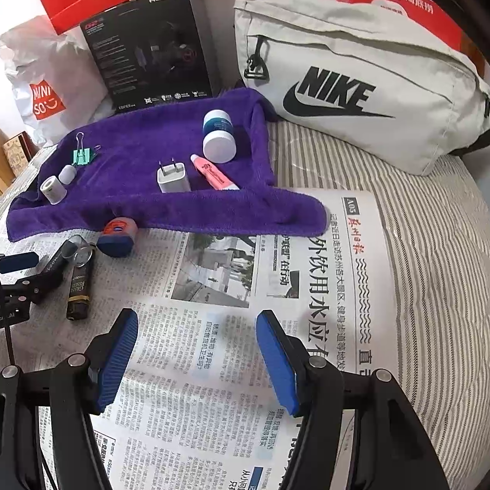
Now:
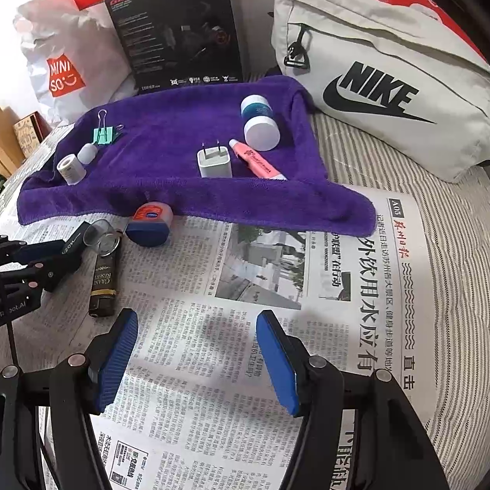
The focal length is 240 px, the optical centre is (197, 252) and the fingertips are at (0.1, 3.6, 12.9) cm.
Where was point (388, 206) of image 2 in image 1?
[342, 205]
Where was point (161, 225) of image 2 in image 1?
[126, 237]
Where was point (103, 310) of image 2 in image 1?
[78, 313]
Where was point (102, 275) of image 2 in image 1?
[77, 284]
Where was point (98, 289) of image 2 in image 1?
[74, 295]
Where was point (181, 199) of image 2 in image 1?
[143, 214]
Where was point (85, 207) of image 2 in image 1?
[65, 224]
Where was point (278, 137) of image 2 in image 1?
[235, 149]
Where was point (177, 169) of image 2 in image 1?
[144, 186]
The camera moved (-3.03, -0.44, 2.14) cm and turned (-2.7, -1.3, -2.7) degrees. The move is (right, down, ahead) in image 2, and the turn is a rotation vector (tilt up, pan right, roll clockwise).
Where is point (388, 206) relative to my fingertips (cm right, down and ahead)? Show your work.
Same point in image 1: (342, 205)
Lens distortion: too large to triangulate
Depth by eye: about 15.9 cm
Right of the camera: about 16.8 cm
Down from the camera: about -4.1 cm
From the fingertips = (right, down, depth) - fingertips = (16.8, -4.1, 15.9) - (0.1, 3.6, 12.9) = (16.7, -7.7, 3.0) cm
Between the fingers? no
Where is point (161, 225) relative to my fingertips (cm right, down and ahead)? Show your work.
Same point in image 1: (126, 237)
Lens distortion: too large to triangulate
Depth by eye: about 18.6 cm
Right of the camera = (x - centre x) * depth / focal length = (161 - 197) * 18.6 / 240 = -2.8 cm
Down from the camera = (y - centre y) * depth / focal length = (225 - 252) * 18.6 / 240 = -2.1 cm
From the fingertips = (right, down, depth) - fingertips = (-2.8, -2.1, 18.6) - (0.1, 3.6, 12.9) = (-2.9, -5.7, 5.7) cm
Between the fingers? no
